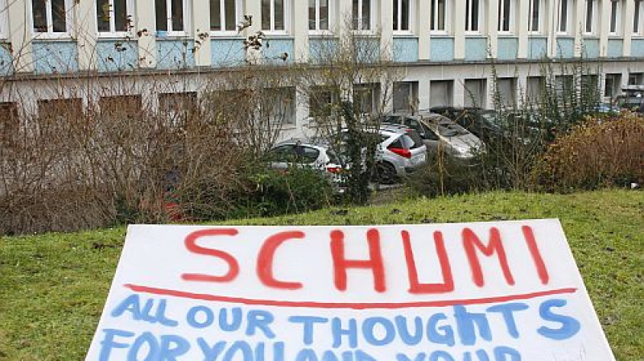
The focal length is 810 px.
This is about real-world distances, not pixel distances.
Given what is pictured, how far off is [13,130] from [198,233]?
763 cm

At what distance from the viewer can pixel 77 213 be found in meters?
10.1

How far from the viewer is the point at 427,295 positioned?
127 inches

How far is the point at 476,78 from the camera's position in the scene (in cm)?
3166

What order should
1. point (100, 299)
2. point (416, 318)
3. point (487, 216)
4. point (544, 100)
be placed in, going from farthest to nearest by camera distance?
1. point (544, 100)
2. point (487, 216)
3. point (100, 299)
4. point (416, 318)

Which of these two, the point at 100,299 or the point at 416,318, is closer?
the point at 416,318

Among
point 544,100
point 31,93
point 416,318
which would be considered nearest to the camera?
point 416,318

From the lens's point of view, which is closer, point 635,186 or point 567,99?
point 635,186

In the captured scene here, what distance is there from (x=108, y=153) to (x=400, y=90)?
17.6 metres

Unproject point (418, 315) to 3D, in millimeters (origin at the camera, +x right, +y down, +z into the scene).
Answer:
(374, 524, 3139)

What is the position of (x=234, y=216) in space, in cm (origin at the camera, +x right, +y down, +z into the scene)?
(-121, 50, 1117)

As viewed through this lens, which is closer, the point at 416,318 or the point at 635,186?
the point at 416,318

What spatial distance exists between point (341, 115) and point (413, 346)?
1122cm

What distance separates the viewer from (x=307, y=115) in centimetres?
1545

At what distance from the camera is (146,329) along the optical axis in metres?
3.02

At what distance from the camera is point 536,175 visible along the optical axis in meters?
11.6

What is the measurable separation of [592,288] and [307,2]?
69.7 feet

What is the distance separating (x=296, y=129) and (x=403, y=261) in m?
13.5

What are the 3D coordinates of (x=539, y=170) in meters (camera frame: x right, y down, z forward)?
(3.14, -0.14, 11.64)

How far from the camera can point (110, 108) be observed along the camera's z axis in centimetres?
1066

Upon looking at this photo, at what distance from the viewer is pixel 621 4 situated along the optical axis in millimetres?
37562

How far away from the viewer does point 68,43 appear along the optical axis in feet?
68.5

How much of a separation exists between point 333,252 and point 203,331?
0.65 meters
